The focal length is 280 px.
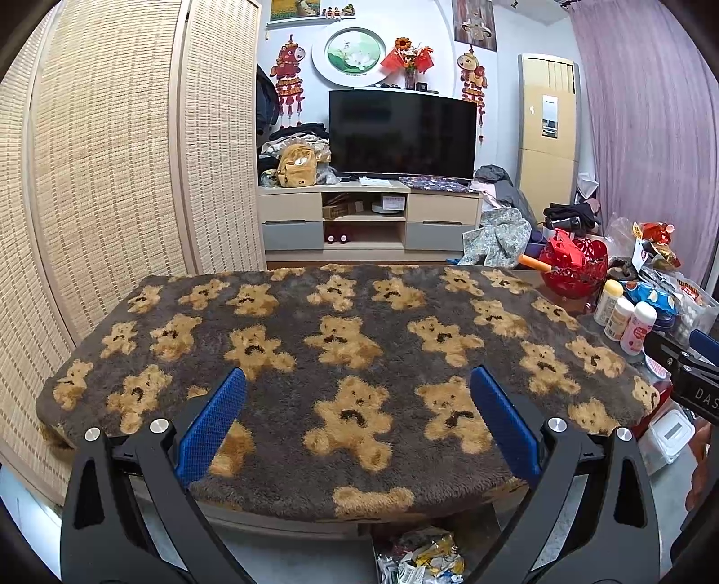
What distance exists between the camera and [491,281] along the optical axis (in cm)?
62.8

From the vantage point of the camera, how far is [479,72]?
1.579m

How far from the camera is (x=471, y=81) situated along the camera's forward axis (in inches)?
64.15

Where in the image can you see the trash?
(420,557)

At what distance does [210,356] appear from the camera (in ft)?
1.266

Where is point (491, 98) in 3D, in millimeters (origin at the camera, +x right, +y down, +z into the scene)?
(1082, -1574, 1687)

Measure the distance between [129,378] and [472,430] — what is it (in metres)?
0.508

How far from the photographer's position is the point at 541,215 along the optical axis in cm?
168.0

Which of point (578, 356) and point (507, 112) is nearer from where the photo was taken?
point (578, 356)

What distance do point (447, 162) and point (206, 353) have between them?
1.993 m

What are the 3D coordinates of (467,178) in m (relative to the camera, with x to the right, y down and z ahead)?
(0.816, -0.843, 1.883)

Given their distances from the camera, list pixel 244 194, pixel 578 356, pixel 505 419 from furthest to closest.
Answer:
1. pixel 244 194
2. pixel 578 356
3. pixel 505 419

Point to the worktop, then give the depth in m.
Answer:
(342, 341), 0.431 m

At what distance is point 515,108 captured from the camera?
64.35 inches

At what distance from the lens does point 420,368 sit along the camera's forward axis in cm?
37.8

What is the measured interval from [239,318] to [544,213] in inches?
76.41

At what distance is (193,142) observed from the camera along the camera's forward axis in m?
0.660

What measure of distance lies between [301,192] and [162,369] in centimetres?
139.0

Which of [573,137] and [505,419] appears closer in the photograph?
[505,419]
